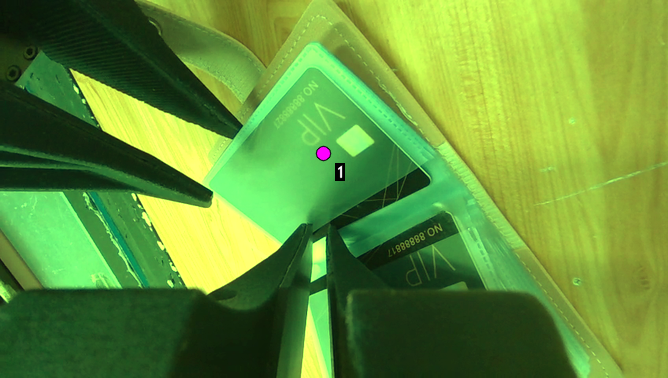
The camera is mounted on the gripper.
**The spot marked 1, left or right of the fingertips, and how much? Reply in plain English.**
0.3 cm to the right.

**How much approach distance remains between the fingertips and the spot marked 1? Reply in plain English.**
0.7 cm in the pointing direction.

